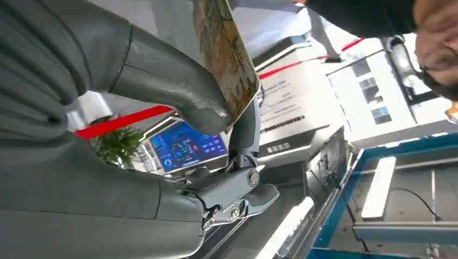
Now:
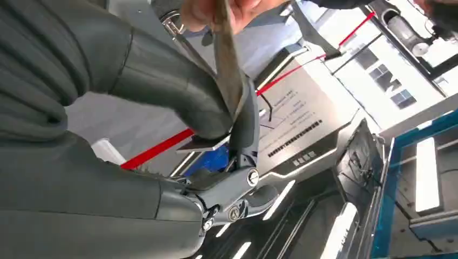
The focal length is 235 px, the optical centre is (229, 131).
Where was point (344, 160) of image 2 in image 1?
[315, 159]
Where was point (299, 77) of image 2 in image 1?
[295, 71]
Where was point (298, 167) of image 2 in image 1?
[270, 154]
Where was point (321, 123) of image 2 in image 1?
[303, 119]
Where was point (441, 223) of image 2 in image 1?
[378, 229]
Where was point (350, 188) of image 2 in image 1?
[313, 184]
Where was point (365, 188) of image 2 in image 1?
[325, 187]
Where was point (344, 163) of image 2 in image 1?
[314, 162]
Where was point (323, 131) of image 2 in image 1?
[302, 127]
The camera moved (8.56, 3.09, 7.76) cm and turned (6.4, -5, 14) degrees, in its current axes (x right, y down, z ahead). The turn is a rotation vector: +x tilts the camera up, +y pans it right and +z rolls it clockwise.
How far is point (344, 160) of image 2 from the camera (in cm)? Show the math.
Match in image 1: (315, 159)
Lens distortion: small
Without the rotation = (315, 159) rotated by (-6.4, 5, -14) degrees = (348, 162)
Disparity in x = 348 - 344 = 4 px, too small to triangulate
Depth by eye ~ 263.1 cm
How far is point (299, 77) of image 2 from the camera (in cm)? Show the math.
Match in image 1: (295, 71)
Lens distortion: small
Without the rotation = (295, 71) rotated by (-6.4, 5, -14) degrees = (302, 80)
Disparity in x = 302 - 299 = 3 px, too small to triangulate
Depth by eye ~ 522.9 cm
